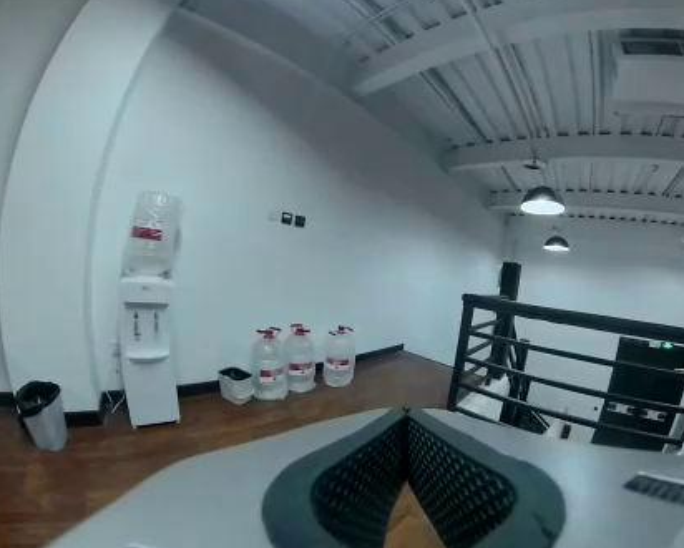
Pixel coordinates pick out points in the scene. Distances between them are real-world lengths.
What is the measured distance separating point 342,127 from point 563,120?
242.4 cm

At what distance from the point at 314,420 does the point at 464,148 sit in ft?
12.081

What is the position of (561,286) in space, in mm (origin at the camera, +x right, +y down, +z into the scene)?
(4823, 274, 4182)

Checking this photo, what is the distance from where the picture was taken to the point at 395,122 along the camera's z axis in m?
2.518

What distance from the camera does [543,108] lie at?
1.789 meters

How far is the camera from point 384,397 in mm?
1924

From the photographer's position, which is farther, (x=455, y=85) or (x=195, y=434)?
(x=455, y=85)

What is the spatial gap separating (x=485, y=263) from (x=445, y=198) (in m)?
2.139

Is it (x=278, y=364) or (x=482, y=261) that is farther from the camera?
(x=482, y=261)

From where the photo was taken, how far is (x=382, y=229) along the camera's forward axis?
8.864 feet

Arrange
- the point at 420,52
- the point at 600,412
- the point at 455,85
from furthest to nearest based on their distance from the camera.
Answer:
the point at 600,412
the point at 455,85
the point at 420,52

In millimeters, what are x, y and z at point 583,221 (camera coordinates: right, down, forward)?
(5264, -1241, 3864)

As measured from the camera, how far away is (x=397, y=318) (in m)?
3.022

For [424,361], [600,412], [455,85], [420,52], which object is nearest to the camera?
[420,52]

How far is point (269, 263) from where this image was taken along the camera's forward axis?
78.76 inches

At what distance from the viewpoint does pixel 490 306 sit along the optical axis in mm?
1306

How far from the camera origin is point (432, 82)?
1984 millimetres

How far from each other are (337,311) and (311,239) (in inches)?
29.02

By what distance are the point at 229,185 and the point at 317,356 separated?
1625 millimetres

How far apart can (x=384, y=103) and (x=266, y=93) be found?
4.225ft

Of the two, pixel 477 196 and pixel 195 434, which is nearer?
pixel 195 434

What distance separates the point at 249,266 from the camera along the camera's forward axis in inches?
75.05

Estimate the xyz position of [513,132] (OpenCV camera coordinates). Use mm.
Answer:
(2024, -1818, 2371)
